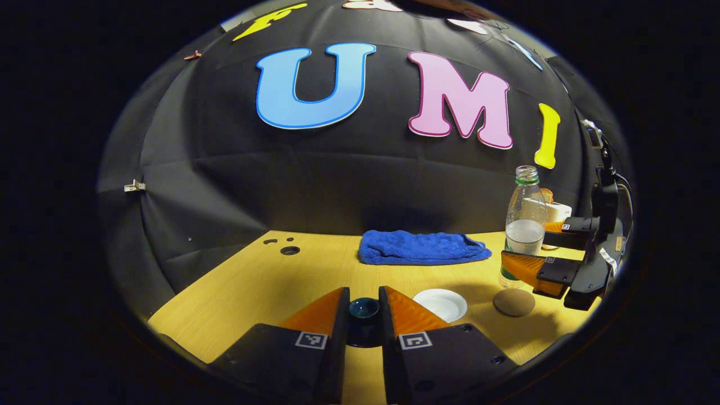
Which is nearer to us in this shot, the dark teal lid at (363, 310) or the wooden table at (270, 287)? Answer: The dark teal lid is nearer the lens.
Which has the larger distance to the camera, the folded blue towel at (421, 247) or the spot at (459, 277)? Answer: The folded blue towel at (421, 247) is the more distant one.
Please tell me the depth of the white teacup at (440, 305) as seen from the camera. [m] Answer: The depth is 0.211 meters.
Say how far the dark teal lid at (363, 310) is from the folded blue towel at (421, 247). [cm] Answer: That's roughly 37.4 centimeters.
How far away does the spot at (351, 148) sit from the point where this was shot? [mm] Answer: 429 millimeters or so.
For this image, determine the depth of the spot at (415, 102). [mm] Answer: 372 millimeters, roughly.
